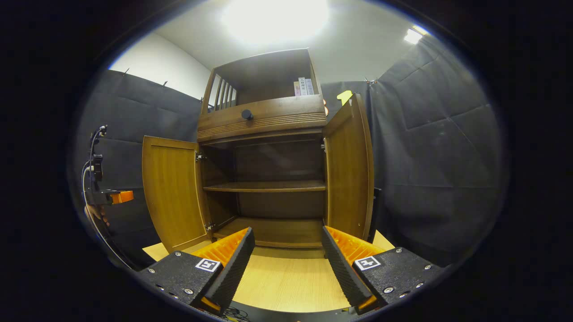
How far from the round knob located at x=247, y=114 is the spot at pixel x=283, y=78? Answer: approx. 21.8 inches
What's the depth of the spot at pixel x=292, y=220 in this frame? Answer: approx. 31.0 inches
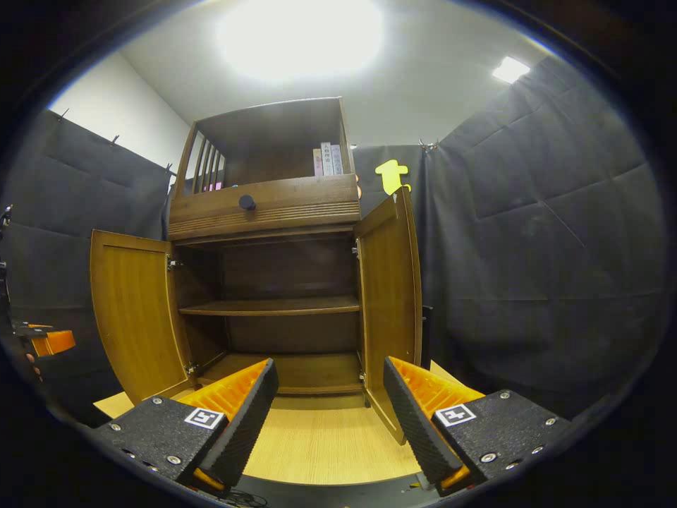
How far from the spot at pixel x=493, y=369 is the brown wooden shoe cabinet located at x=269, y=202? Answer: approx. 39.9 inches
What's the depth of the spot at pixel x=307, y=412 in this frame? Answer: approx. 19.4 inches
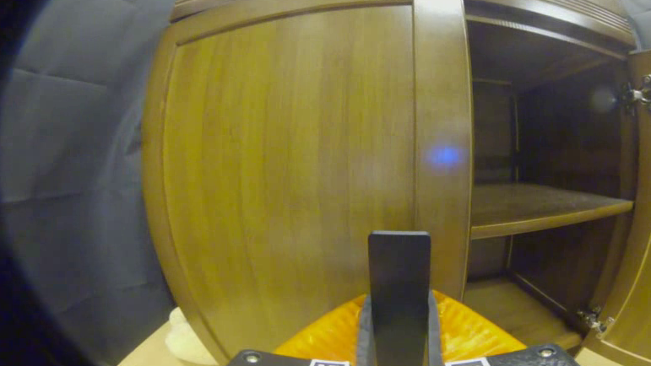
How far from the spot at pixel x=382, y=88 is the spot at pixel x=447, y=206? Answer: approx. 4.4 inches
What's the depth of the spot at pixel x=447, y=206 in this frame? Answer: approx. 7.1 inches
